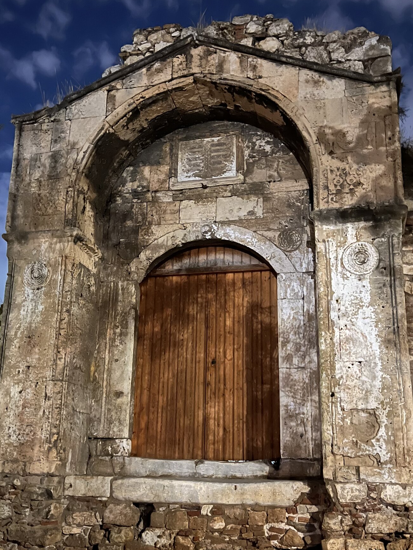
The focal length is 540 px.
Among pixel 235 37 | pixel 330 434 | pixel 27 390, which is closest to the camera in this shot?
pixel 330 434

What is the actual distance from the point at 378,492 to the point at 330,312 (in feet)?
4.81

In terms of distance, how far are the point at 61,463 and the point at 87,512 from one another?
50cm

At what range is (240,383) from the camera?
5.39 m

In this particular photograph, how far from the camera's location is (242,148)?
19.5 ft

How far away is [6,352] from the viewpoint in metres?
5.18

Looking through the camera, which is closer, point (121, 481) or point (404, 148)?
point (121, 481)

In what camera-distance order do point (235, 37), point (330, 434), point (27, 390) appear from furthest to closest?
1. point (235, 37)
2. point (27, 390)
3. point (330, 434)

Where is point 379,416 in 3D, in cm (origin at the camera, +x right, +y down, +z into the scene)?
(136, 112, 419)

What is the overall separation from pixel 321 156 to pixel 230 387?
241 cm

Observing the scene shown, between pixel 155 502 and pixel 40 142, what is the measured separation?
3.88m

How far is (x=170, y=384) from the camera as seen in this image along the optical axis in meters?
5.59

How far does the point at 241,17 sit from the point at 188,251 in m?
2.81

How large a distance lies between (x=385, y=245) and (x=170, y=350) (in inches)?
96.1

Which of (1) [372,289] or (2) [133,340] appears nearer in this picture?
(1) [372,289]

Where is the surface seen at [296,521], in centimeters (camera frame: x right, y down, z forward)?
(74, 202, 432)

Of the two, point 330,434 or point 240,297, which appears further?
point 240,297

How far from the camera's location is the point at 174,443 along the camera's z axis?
5370 millimetres

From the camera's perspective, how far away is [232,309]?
5.65 m

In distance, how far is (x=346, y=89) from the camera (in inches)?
205

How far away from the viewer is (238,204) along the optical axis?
225 inches

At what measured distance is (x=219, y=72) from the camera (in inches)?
221

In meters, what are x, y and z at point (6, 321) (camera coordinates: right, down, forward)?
(-1.96, 0.46, 5.29)
